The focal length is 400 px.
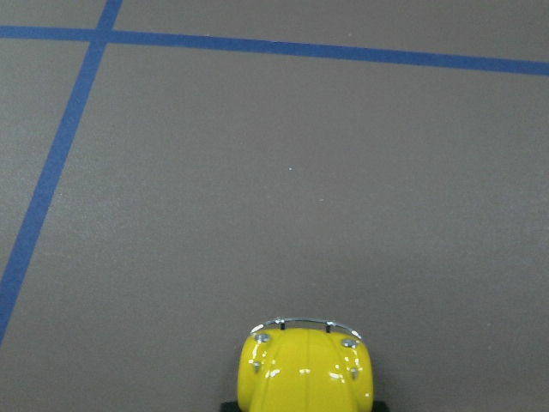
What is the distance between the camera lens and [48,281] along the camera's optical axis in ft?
0.59

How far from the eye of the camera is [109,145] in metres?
0.21

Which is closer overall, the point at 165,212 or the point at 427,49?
the point at 165,212

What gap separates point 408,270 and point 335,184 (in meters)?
0.05

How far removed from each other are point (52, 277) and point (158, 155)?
7.5cm

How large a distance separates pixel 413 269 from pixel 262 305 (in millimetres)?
71

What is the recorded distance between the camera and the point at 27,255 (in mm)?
184

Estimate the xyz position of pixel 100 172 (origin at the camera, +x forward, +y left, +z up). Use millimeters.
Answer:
(200, 87, 18)

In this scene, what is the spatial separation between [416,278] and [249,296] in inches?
2.99

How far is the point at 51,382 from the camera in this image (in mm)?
163

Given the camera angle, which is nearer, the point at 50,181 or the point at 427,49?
the point at 50,181

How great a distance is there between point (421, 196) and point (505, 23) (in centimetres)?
13.2

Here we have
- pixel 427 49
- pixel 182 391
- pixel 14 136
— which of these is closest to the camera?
pixel 182 391

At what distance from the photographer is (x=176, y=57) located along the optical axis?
0.748 feet

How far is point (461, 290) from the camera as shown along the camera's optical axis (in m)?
0.18

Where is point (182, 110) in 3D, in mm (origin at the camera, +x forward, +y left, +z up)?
(214, 50, 52)

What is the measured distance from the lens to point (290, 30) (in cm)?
23.6

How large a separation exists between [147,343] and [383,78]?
18.1 centimetres

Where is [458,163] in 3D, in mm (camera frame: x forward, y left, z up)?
(202, -93, 22)

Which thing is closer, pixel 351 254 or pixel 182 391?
pixel 182 391

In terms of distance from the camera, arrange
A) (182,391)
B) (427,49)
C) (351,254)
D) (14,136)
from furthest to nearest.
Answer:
1. (427,49)
2. (14,136)
3. (351,254)
4. (182,391)

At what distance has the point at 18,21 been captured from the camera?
0.24 m

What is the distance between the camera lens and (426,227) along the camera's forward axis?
0.19m
